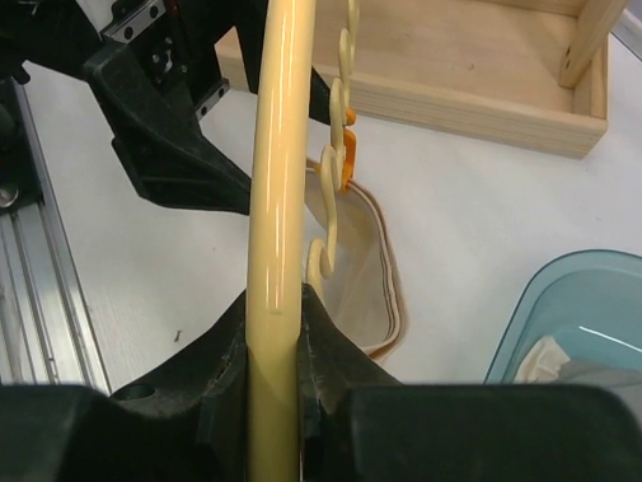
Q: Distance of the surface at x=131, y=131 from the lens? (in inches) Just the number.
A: 9.9
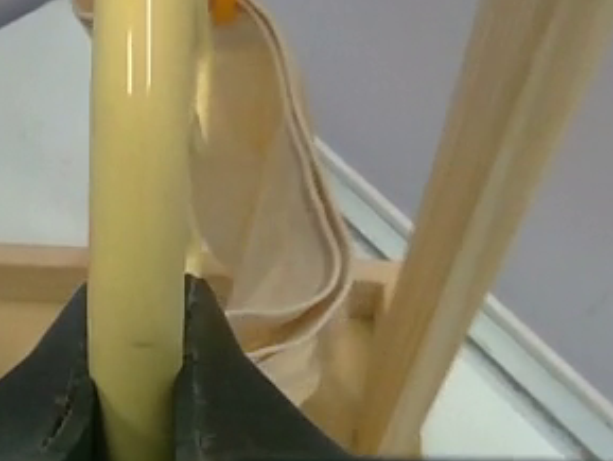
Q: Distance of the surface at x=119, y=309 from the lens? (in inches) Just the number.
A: 3.7
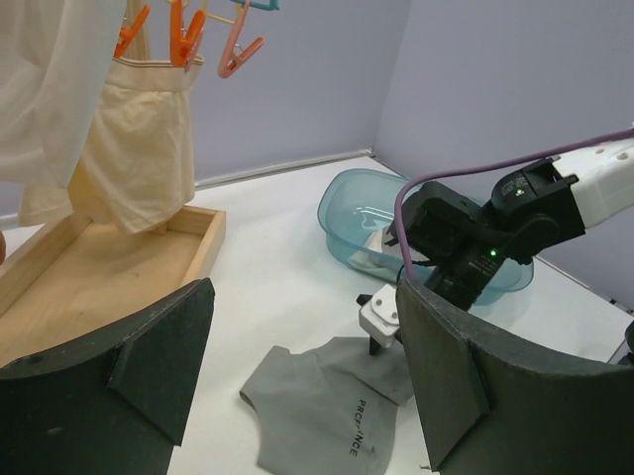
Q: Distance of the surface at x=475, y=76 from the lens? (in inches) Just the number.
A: 33.5
